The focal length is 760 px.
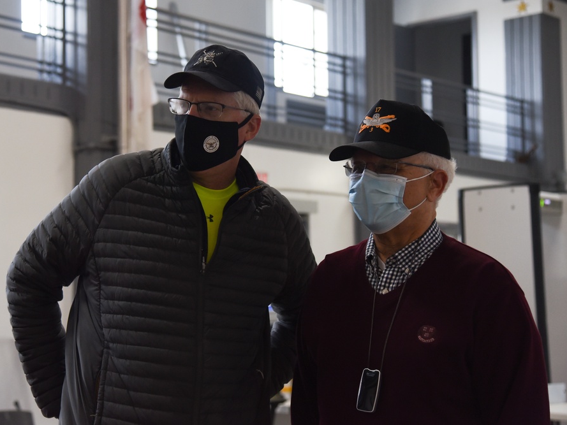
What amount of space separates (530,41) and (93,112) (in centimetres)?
751

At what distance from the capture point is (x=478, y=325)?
1.58 meters

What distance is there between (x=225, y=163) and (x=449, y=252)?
0.61 m

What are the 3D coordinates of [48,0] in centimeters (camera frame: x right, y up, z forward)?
(-198, 179, 642)

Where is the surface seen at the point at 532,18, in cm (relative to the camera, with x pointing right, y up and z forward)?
(370, 289, 1137)

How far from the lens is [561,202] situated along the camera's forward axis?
5.57 m

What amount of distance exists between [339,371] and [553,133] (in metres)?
10.7

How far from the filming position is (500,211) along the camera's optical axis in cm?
520

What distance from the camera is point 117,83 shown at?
655 centimetres

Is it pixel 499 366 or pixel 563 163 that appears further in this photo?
pixel 563 163

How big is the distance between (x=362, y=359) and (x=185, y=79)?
2.60 feet

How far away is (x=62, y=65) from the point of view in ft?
21.6

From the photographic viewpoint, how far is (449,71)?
12.8 m

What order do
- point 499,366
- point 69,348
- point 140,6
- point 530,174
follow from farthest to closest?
1. point 530,174
2. point 140,6
3. point 69,348
4. point 499,366

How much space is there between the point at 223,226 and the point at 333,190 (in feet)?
22.2

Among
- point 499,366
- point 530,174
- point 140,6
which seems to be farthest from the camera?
point 530,174

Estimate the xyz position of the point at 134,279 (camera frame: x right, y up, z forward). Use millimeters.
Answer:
(-351, -157, 1787)

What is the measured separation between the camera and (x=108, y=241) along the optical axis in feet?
5.93

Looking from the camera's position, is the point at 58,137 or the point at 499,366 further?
the point at 58,137

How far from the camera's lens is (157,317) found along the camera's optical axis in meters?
1.77

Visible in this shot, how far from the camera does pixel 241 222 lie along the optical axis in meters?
1.91

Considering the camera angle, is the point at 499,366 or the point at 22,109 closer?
the point at 499,366

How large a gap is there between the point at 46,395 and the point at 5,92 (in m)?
4.53
